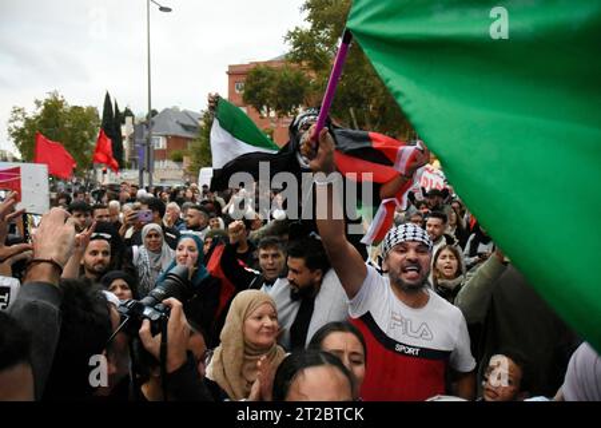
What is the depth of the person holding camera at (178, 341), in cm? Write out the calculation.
Endpoints: (165, 299), (199, 401)
True size ≈ 38.4 cm
Size in the image = sqrt((199 - 165)^2 + (401 - 299)^2) = 108 px
Focal length ≈ 650 px
Distance from the camera = focal length * true size / size in the image = 650 * 38.4 / 108 = 231.1 cm
